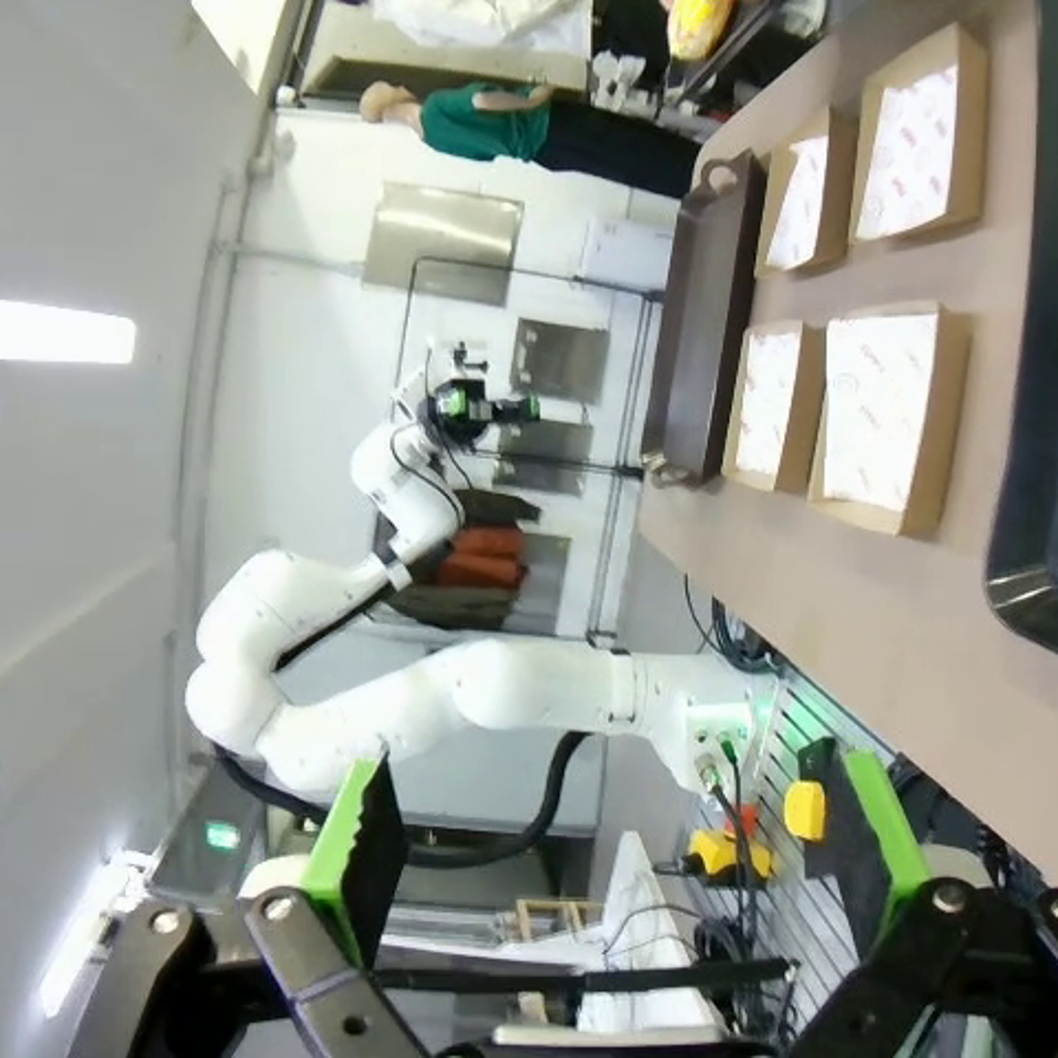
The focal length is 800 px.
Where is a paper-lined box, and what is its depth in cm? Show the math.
Pixel: (776, 406)
Endpoints: (764, 487), (790, 322)
Size in pixels = √((790 - 764)² + (487 - 322)²) = 167 px
Real size ≈ 14.4 cm
Depth = focal length × real size / size in pixels = 800 × 14.4 / 167 = 69.0 cm
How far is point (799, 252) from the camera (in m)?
0.672
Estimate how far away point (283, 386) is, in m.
4.182
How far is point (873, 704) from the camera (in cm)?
50.9
